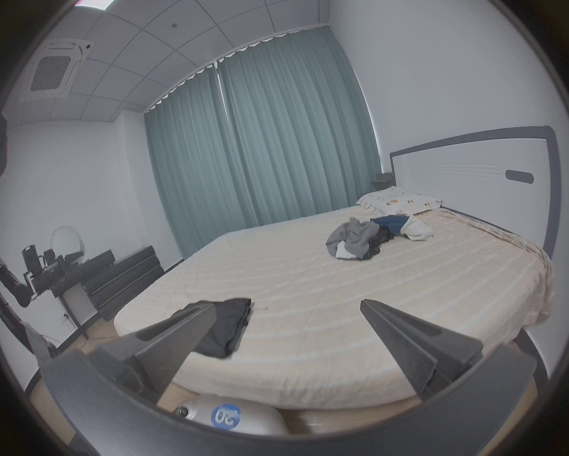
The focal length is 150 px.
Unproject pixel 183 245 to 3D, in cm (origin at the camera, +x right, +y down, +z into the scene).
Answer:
(-173.8, 29.9, 236.5)

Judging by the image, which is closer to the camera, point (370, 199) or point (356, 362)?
point (356, 362)

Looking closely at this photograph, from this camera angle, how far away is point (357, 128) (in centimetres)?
149.3

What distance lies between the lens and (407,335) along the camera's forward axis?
0.045 metres

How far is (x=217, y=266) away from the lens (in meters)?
0.900

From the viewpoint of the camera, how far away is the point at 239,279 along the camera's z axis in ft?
2.260

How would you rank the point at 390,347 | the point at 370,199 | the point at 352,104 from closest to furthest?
the point at 390,347 → the point at 370,199 → the point at 352,104

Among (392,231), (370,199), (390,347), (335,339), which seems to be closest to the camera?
(390,347)

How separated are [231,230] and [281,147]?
4.250ft

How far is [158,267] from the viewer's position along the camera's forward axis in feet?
6.453

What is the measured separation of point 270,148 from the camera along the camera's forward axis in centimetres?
171.9

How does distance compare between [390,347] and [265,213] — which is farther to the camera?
[265,213]

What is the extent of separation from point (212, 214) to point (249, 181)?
0.751 m

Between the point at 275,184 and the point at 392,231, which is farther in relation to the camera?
the point at 275,184

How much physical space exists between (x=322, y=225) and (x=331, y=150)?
1.012 m

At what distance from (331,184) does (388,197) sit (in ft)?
2.608

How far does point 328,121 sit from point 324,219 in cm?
117.6

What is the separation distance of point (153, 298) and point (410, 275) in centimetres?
118.4

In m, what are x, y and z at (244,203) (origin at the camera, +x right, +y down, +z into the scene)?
(-0.525, -0.324, 1.969)

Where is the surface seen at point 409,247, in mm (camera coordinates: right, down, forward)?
(538, 81, 545)

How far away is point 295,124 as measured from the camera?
1.586 meters

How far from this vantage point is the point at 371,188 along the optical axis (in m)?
1.715

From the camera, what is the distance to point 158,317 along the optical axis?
1.617ft
